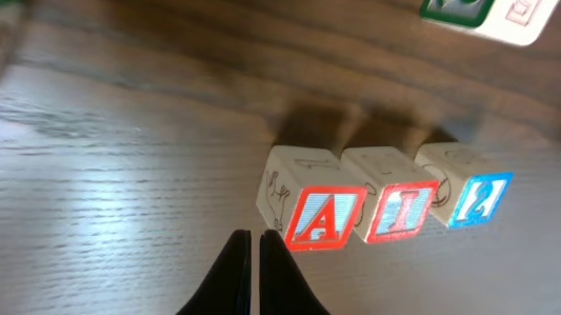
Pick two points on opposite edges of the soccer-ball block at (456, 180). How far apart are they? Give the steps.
True size ≈ 3.9 cm
Edges: (437, 218), (473, 150)
Apparent size = √((473 − 437)² + (218 − 150)²) = 77 px
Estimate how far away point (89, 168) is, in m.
0.12
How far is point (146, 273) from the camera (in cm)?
15.0
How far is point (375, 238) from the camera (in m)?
0.14
